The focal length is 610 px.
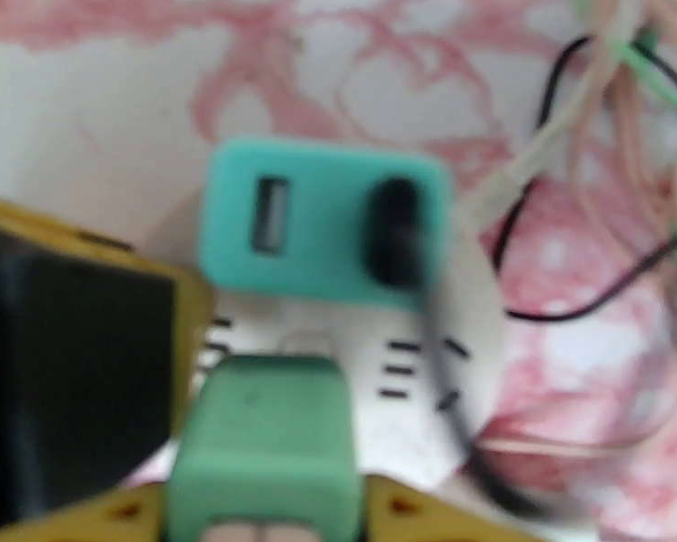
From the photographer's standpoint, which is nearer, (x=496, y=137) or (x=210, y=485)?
(x=210, y=485)

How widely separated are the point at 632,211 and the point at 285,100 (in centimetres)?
11.2

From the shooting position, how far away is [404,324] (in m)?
0.150

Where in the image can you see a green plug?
[260, 428]

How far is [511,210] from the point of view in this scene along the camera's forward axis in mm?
172

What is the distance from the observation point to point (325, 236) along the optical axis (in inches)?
3.77

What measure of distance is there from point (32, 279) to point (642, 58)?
17.7 cm

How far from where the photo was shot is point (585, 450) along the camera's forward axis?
0.188m

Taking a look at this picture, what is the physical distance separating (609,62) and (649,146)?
31mm

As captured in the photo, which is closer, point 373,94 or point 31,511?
point 31,511

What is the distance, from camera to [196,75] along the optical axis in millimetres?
163

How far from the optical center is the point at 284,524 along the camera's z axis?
7.0 cm

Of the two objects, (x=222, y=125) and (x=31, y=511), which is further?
(x=222, y=125)

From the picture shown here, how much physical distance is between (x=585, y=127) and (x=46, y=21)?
6.60 inches

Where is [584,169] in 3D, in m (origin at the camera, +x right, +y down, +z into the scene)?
(0.075, -0.029, 0.171)

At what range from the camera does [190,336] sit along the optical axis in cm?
11.4

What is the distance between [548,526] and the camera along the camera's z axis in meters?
0.162

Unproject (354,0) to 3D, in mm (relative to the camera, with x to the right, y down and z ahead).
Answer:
(6, -76, 161)
